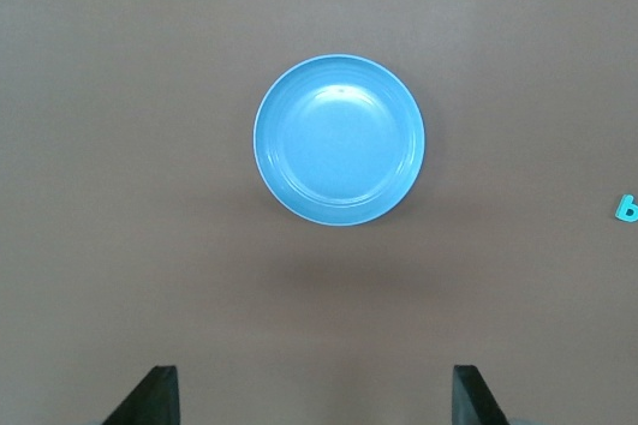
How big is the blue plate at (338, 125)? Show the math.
True size ≈ 19.5 cm
Edges: (338, 55), (338, 225)
Size in the image = 225 − 55 = 170 px
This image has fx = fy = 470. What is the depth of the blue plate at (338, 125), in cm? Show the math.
Depth = focal length × true size / size in the image = 470 × 19.5 / 170 = 53.9 cm
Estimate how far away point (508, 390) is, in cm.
62.4
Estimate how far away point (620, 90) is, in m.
0.533
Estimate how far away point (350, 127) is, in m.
0.549
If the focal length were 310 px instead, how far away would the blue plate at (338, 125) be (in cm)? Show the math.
Depth = focal length × true size / size in the image = 310 × 19.5 / 170 = 35.6 cm
